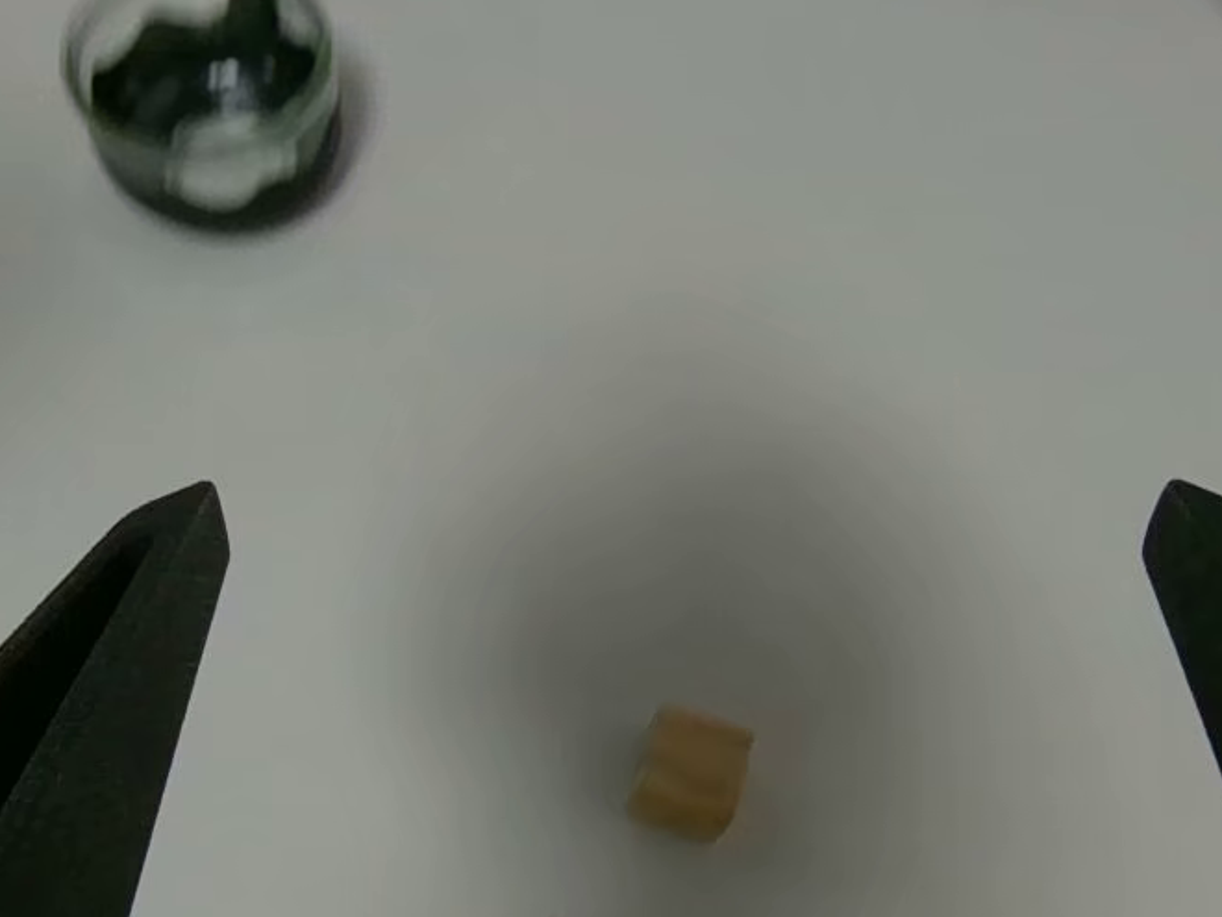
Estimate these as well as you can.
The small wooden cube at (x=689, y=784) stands 0.03 m high.
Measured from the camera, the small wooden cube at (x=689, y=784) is 0.30 m away.
